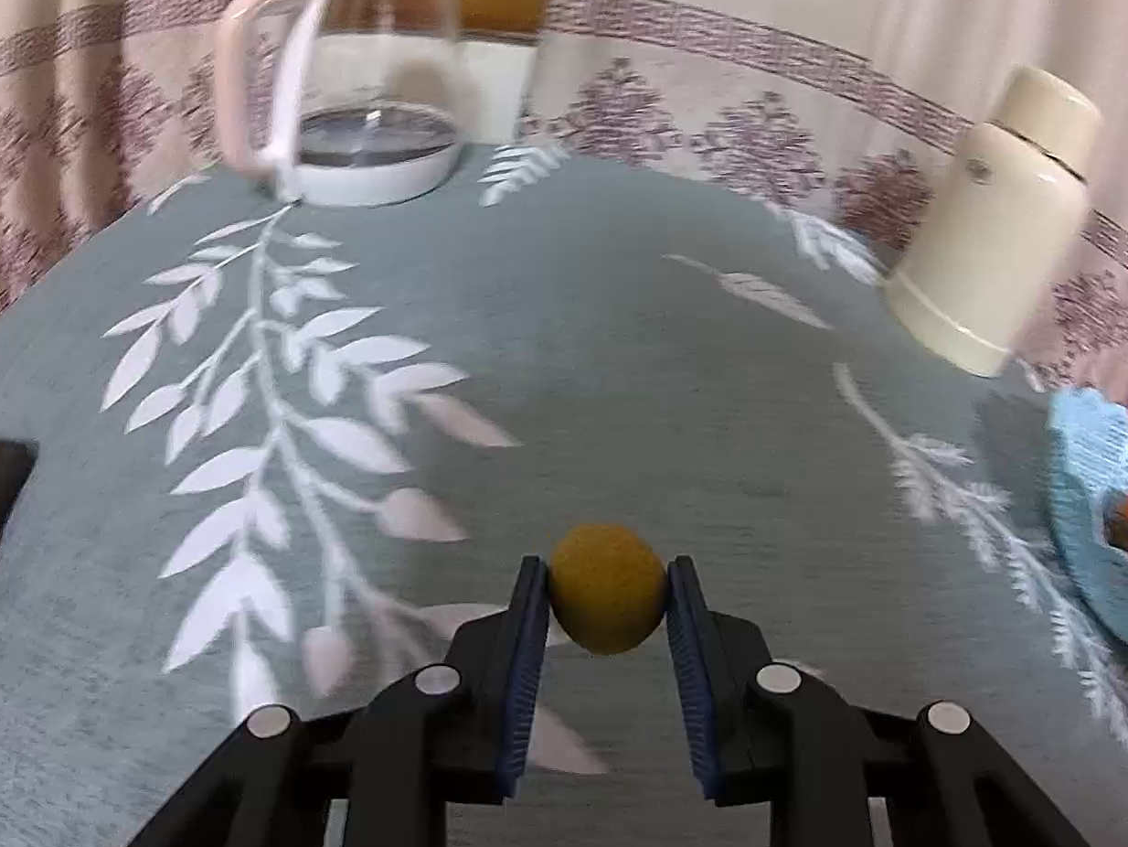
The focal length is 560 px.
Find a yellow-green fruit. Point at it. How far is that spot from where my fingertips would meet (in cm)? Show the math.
Where the fingertips would meet: at (602, 581), depth ≈ 13.1 cm
Yellow-green fruit: at (606, 580), depth ≈ 11.1 cm
Ahead = object depth - fingertip depth = 11.1 - 13.1 = -2.0 cm
Right of the fingertips ≈ 0.1 cm
Down from the fingertips ≈ -0.6 cm
Distance = √(ahead² + right² + down²) = √((-2.0)² + 0.1² + (-0.6)²) = 2.1 cm
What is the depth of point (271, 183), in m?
0.33
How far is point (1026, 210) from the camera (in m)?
0.29
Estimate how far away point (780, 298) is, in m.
0.35
